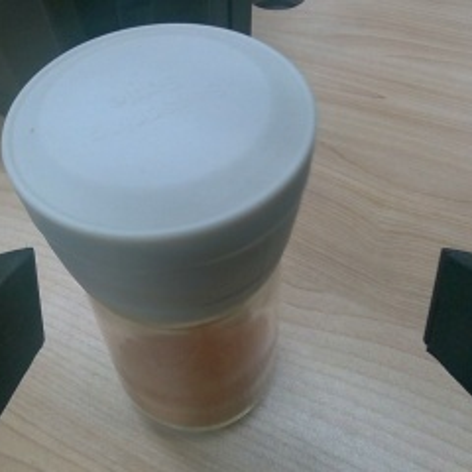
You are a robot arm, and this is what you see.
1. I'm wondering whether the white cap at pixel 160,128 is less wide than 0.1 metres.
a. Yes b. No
a
